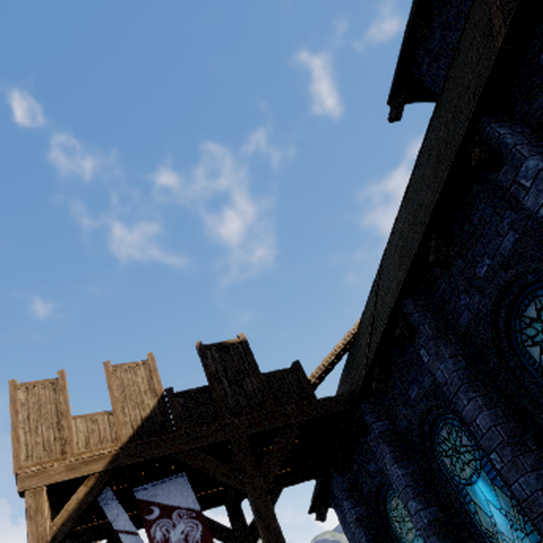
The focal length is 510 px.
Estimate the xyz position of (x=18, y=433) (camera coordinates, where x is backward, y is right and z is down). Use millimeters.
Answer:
(-9133, -4866, 3143)

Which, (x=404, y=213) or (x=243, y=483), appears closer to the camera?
(x=243, y=483)

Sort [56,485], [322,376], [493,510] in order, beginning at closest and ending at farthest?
[493,510], [56,485], [322,376]

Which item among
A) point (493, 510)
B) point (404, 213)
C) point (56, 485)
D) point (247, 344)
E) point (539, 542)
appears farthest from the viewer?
point (247, 344)

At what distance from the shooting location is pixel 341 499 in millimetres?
11875

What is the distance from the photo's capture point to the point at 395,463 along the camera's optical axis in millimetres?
9334

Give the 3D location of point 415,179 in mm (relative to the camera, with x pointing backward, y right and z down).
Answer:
(-10396, 2785, -1646)

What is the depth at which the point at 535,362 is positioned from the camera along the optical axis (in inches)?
259

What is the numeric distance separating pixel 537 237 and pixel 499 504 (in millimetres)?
4112

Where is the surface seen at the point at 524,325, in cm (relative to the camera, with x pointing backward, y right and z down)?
(-671, 332, 79)

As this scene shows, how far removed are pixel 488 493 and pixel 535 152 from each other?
200 inches

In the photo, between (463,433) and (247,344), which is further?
(247,344)

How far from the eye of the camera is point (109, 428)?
947 cm

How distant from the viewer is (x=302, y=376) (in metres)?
10.8

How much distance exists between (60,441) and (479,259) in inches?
313

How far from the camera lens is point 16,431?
30.0ft

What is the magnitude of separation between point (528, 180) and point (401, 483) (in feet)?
19.4

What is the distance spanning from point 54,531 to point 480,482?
7145mm

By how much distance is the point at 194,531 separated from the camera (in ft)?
28.2

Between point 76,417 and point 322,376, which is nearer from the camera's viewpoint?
point 76,417

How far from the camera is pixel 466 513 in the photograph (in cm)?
807

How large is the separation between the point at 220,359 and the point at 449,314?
5138 millimetres

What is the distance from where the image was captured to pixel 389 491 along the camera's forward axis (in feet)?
34.8
